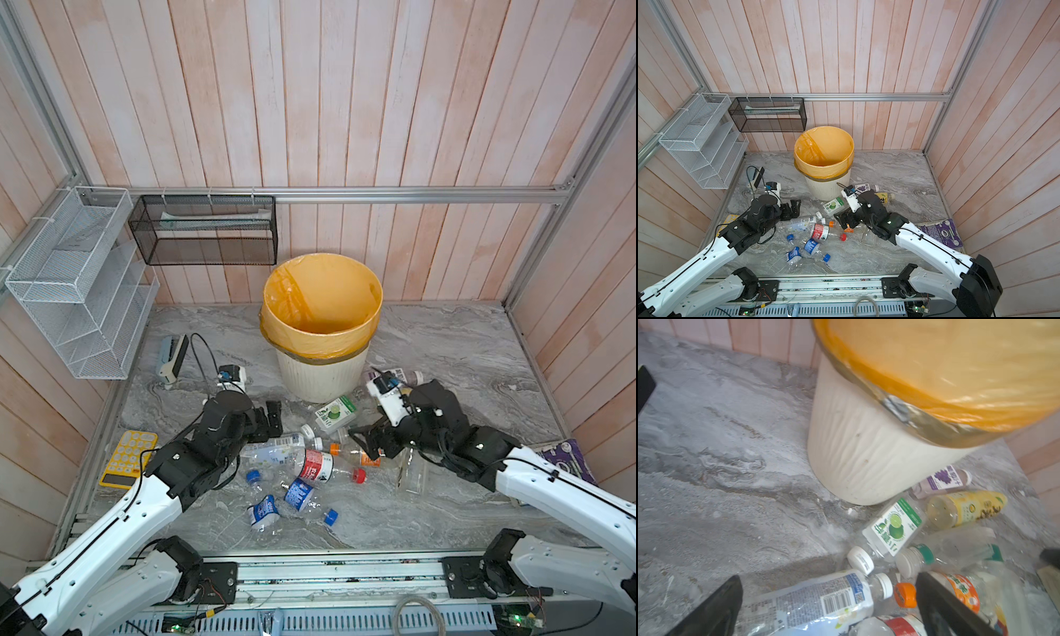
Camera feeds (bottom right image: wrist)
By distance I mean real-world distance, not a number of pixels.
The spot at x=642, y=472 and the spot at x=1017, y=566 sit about 72.7 cm from each other.
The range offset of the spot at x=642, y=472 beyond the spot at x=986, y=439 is 4.5 cm.
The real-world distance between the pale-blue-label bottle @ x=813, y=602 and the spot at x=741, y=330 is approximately 54.7 cm.
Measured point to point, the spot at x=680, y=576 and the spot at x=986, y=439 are 37.0 cm apart.
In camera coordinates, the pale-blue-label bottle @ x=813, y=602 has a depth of 19.2 cm.
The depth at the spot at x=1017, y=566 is 43.1 cm.
